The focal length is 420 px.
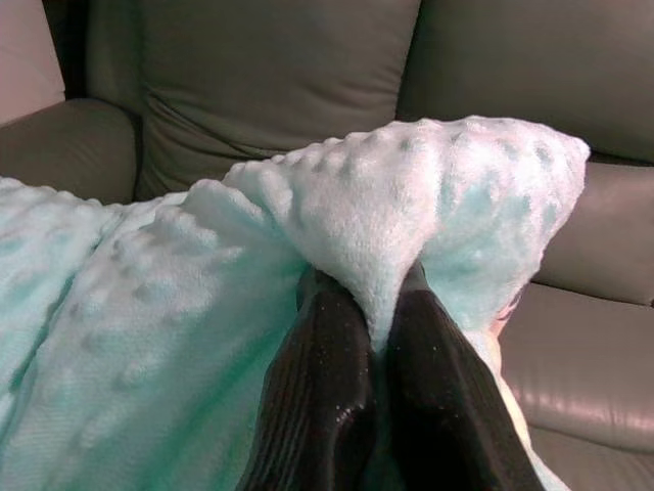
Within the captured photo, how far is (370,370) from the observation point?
6.5 cm

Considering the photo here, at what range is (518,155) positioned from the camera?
0.366 feet

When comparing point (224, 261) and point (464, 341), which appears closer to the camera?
point (464, 341)

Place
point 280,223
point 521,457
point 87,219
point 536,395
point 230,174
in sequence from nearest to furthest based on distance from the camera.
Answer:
point 521,457
point 280,223
point 230,174
point 87,219
point 536,395

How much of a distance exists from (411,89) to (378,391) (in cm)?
81.8

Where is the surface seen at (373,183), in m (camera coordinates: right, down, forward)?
(0.009, -0.012, 0.087)

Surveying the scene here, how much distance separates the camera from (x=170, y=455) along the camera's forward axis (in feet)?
0.304

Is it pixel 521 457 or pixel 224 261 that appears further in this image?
pixel 224 261

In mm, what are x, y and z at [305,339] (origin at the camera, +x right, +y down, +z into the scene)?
(-3, 15, 65)

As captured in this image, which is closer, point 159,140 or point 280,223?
point 280,223

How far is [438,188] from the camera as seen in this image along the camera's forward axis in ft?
0.307

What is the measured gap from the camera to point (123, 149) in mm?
918

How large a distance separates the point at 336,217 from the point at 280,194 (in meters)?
0.029

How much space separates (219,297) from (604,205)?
919mm

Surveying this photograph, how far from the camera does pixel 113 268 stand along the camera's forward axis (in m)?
0.130

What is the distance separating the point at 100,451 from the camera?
0.094m

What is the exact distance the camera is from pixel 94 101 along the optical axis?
95.3cm

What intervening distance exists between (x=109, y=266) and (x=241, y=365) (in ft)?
0.206

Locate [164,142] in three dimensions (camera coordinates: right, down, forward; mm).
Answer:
(-336, -202, 867)

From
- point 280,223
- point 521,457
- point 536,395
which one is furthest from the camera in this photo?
point 536,395

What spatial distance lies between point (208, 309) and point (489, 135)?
8.7cm

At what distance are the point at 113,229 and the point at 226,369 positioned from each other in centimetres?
8.8

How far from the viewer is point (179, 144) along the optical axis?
85.2 cm
